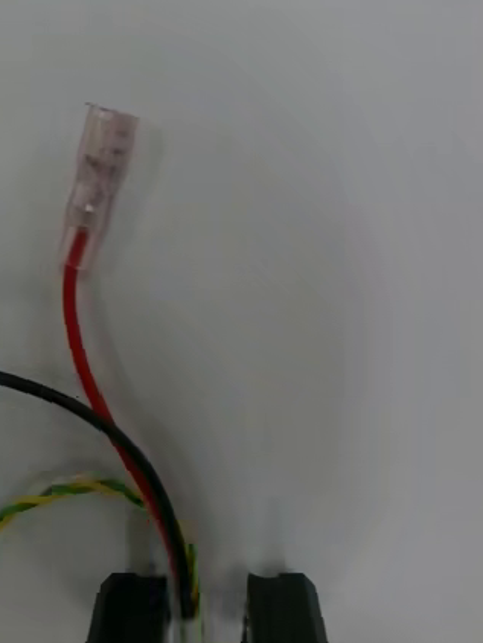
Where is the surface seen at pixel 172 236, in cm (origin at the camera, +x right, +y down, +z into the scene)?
(-1.0, -1.3, 9.1)

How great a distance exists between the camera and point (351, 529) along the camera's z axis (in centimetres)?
10.8

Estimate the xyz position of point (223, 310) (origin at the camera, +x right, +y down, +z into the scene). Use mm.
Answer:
(-3, -2, 94)

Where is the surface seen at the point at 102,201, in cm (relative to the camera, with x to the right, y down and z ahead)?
(-2.1, -1.8, 8.8)

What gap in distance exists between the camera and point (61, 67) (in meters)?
0.08

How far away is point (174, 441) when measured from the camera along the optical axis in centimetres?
10.0

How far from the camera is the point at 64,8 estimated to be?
8.1cm

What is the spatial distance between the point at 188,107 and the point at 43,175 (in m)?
0.02

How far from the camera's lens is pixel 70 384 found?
96 millimetres

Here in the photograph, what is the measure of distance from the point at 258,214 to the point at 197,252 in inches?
0.43

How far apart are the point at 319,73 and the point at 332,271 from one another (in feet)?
0.10

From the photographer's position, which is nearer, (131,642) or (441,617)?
(131,642)

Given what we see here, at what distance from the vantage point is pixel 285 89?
86 mm

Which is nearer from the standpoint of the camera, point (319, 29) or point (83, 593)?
point (319, 29)

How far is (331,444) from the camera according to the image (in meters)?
0.10

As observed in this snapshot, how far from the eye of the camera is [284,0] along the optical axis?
0.08 metres

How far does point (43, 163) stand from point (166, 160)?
0.059 feet

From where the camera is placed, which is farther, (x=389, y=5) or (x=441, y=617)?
(x=441, y=617)

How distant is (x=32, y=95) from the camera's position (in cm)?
8.3

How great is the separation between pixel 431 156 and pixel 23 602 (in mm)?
102

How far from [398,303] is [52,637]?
0.279 feet
